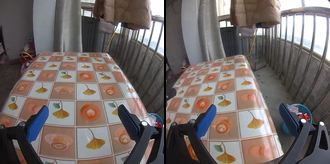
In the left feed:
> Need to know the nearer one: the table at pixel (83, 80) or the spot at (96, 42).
The table at pixel (83, 80).
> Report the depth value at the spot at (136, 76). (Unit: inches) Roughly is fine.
43 in.
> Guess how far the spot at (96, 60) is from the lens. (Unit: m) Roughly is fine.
0.59 m.
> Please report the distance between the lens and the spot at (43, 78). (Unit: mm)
391 mm.
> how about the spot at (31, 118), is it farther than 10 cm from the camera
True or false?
False.
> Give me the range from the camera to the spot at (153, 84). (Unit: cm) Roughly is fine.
78 cm.
